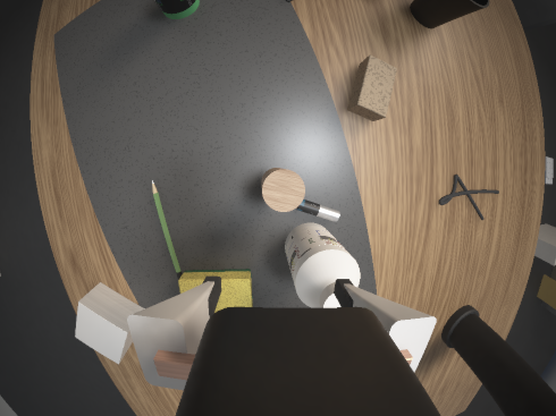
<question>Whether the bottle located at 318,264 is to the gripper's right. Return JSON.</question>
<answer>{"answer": true}</answer>
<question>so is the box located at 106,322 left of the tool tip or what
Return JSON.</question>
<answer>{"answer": true}</answer>
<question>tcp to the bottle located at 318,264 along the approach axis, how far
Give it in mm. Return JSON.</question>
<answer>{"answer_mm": 62}</answer>
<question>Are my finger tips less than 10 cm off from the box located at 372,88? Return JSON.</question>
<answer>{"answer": false}</answer>
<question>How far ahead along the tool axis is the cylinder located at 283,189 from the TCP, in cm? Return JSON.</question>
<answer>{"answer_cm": 7.4}</answer>
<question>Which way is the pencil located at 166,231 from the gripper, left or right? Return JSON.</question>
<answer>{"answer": "left"}</answer>
